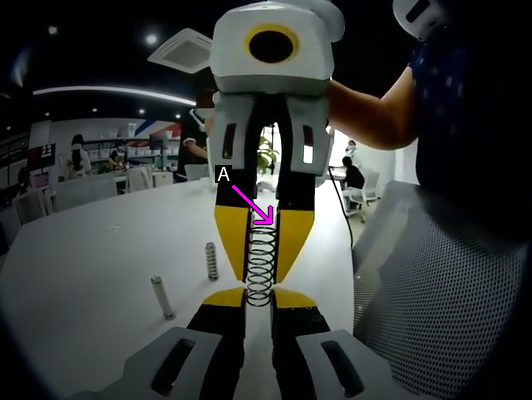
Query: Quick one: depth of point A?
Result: 49.8 centimeters
